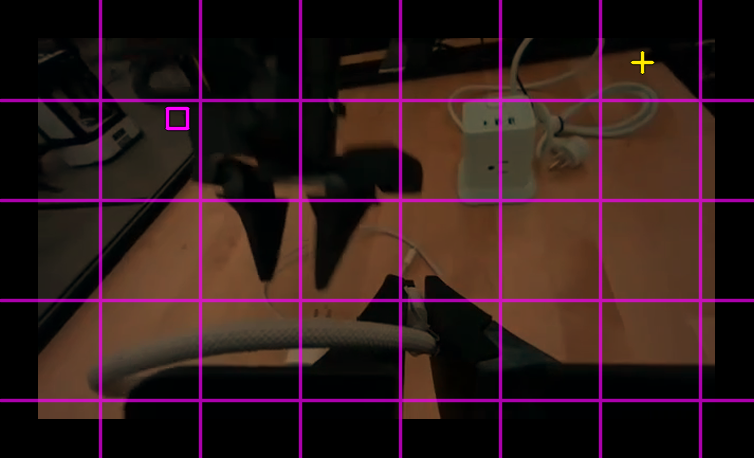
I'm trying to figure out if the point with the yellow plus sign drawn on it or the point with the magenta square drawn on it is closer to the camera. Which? the point with the yellow plus sign drawn on it
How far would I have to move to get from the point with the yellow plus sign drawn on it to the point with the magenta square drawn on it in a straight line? 357.5 centimeters
